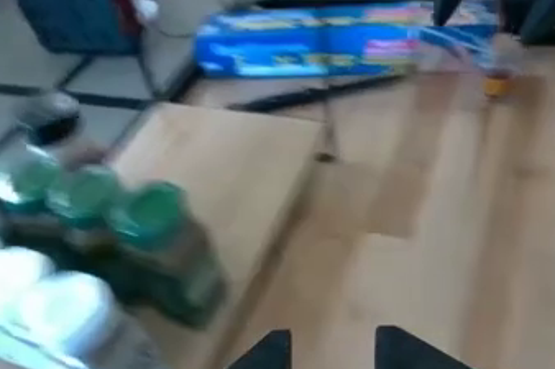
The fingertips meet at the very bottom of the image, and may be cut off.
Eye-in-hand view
the jar seen at (x=165, y=241) lateral offset from jaws = 3.1 in to the left
L/R of the black lid seen at (x=48, y=115) w.r.t. gripper = left
the wooden board seen at (x=233, y=156) horizontal side vs hand = left
the black lid seen at (x=48, y=115) offset above or below gripper aim (wrist camera) = 0.9 in up
forward reach from the jaw tips to the black lid seen at (x=48, y=115) = 12.1 in
the wooden board seen at (x=233, y=156) approach depth from the gripper tips = 16.1 in
the jar seen at (x=165, y=241) forward offset from the gripper tips along the gripper's axis = 8.0 in
